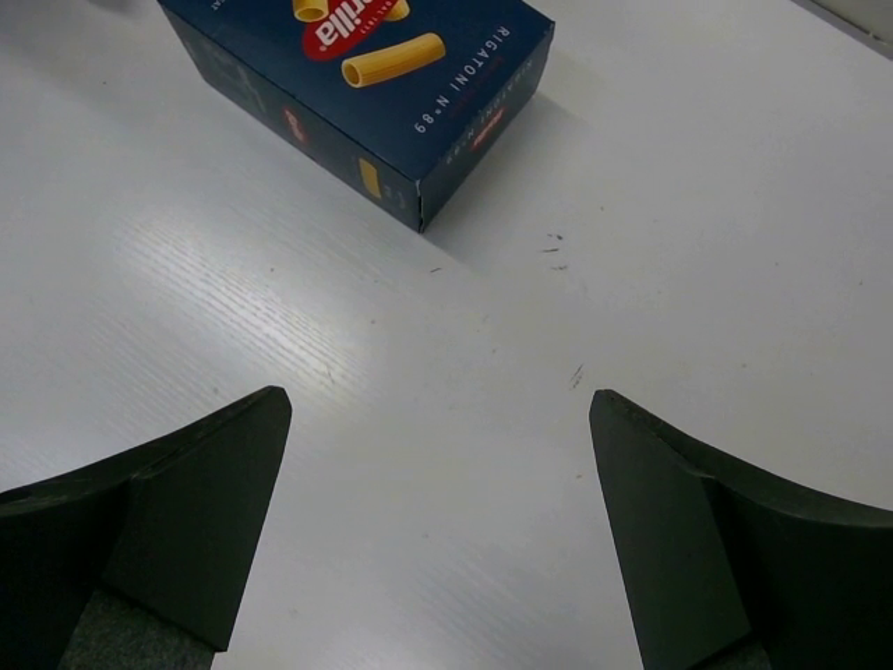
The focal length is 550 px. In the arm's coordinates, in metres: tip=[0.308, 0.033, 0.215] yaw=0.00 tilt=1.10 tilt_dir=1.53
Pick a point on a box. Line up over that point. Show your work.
Box: at (364, 84)
Going straight down, the gripper lands at: (426, 435)
Offset right in the picture ~ -0.039 m
Offset up in the picture ~ 0.192 m
Picture right, in the arm's axes = (cos(yaw), sin(yaw)) = (cos(0.00), sin(0.00)) = (1.000, 0.000)
Picture up, in the arm's axes = (-sin(yaw), cos(yaw)) = (0.000, 1.000)
Move = offset right * picture right + offset up * picture up = -0.039 * (1.000, 0.000) + 0.192 * (0.000, 1.000) = (-0.039, 0.192) m
Target = tip + move = (0.308, 0.033) + (-0.039, 0.192) = (0.269, 0.225) m
Length of the move = sqrt((-0.039)**2 + 0.192**2) = 0.196 m
Lined up before the move (within 0.02 m)? 0.196 >= 0.02, so no
